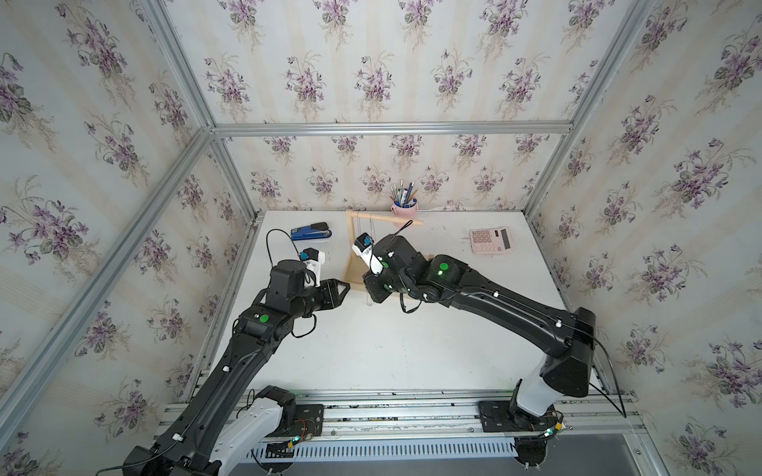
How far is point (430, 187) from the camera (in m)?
1.188
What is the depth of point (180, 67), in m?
0.793
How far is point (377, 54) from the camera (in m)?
0.834
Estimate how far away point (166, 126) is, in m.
0.783
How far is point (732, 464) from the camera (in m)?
0.565
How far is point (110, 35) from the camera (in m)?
0.618
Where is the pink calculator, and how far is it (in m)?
(483, 241), 1.116 m
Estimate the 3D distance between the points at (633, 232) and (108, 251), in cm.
126.5
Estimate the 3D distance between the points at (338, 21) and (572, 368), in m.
0.930
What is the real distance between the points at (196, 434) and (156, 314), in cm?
48.6
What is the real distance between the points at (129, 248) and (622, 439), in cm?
125.0
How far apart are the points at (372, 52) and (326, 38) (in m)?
0.131
